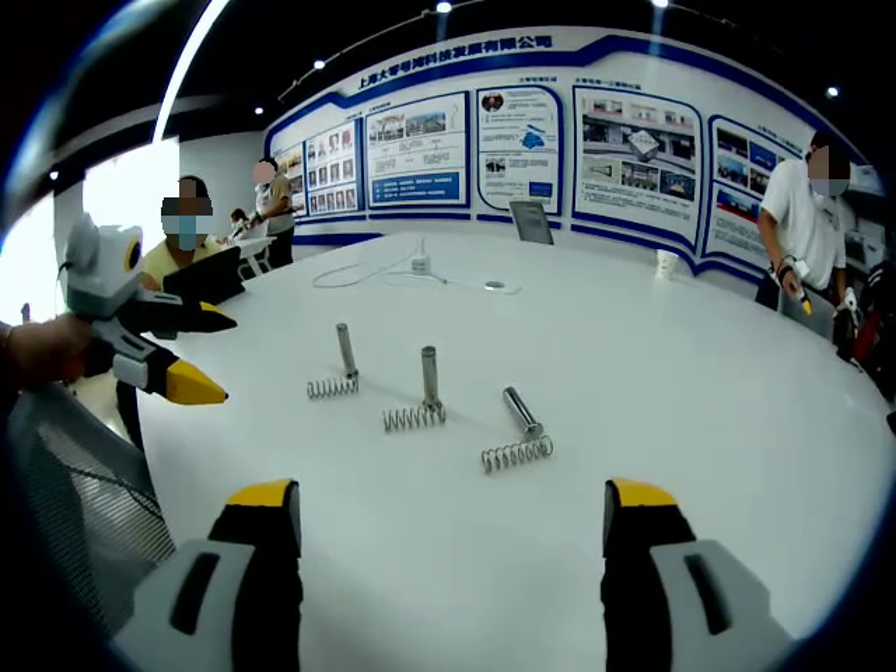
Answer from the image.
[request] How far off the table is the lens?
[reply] 17cm
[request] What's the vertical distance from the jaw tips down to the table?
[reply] 6cm
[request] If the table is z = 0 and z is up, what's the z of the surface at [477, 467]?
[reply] 0cm
